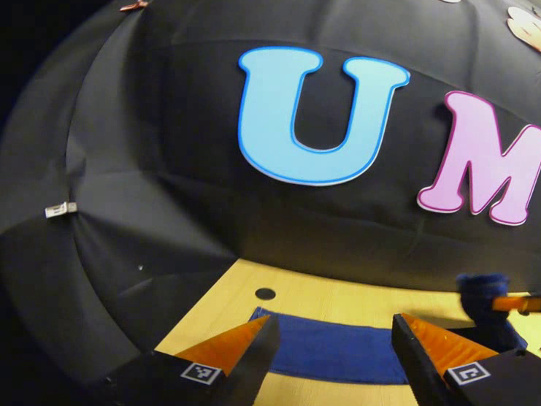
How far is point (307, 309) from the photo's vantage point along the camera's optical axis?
20.55 inches

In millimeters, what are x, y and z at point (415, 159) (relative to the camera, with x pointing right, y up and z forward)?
(284, 105, 396)

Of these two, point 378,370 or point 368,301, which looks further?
point 368,301

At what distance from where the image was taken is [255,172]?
0.514 meters

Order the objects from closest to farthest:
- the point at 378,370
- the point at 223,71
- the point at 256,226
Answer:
1. the point at 378,370
2. the point at 223,71
3. the point at 256,226

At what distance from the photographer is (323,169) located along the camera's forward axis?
46.0 cm

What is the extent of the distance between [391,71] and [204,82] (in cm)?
39.4

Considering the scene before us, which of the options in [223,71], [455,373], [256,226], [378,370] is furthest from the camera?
[256,226]

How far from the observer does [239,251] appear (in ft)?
2.221

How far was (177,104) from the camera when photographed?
1.614ft

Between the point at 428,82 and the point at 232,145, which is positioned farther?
the point at 232,145

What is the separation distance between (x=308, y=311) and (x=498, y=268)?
1.955ft

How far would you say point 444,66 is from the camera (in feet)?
0.969

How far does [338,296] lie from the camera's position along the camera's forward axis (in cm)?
57.0

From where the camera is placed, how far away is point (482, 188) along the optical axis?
357mm

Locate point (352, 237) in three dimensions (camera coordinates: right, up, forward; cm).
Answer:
(19.4, -9.5, 52.9)

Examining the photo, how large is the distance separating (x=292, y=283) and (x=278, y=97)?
53.4 centimetres

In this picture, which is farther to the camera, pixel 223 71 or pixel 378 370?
pixel 223 71

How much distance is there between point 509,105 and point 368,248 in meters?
0.541

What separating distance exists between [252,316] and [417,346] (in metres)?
0.479

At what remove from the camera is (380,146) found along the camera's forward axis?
0.407 metres

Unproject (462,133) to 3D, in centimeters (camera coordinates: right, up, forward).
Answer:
(37.2, 17.1, 33.4)

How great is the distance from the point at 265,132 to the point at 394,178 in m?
0.289
